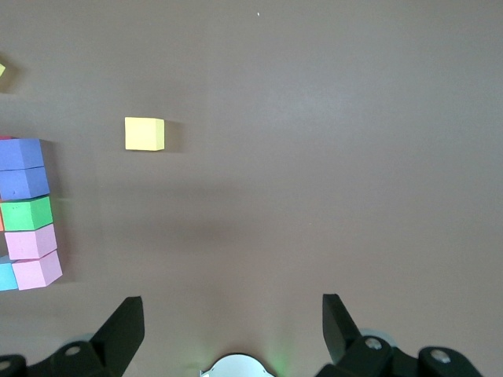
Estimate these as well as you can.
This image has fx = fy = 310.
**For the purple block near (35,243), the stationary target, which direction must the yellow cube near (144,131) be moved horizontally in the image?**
left

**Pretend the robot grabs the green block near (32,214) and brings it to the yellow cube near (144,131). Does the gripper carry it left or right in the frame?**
right

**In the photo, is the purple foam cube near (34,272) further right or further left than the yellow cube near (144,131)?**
left

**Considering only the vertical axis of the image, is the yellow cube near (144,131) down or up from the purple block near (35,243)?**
up

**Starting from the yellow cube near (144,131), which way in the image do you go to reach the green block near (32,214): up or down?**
down

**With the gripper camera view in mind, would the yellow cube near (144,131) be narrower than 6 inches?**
Yes.

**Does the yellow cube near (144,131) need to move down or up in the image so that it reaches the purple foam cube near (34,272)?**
down

